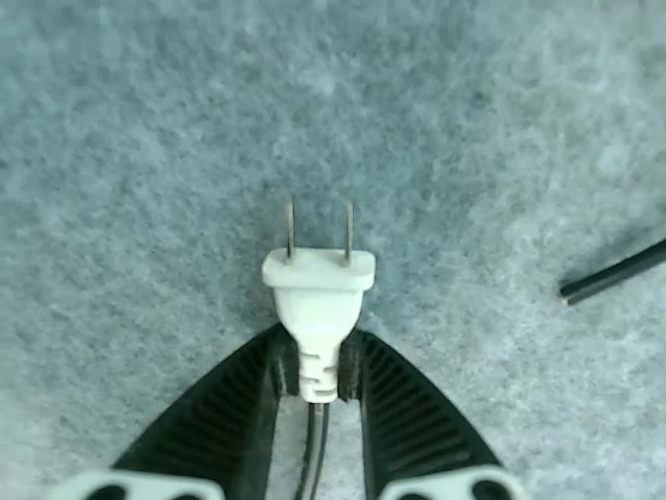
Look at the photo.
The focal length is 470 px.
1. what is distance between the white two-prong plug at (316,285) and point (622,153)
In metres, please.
around 0.072m
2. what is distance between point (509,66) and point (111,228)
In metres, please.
around 0.092m
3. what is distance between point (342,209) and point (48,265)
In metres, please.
around 0.069m
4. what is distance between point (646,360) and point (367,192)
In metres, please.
around 0.085m
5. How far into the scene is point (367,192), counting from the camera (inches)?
around 4.1in
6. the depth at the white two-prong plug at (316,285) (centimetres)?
around 9.7cm
